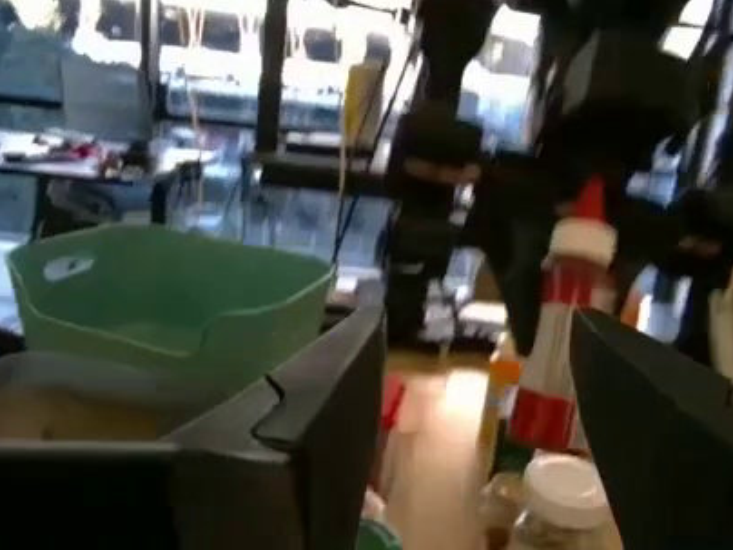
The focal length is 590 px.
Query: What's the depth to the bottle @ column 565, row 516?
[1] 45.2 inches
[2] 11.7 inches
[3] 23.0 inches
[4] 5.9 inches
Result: 2
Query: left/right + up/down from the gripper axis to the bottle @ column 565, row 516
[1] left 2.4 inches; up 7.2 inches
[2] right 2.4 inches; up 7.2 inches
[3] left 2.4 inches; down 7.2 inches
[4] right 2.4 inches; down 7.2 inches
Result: 4
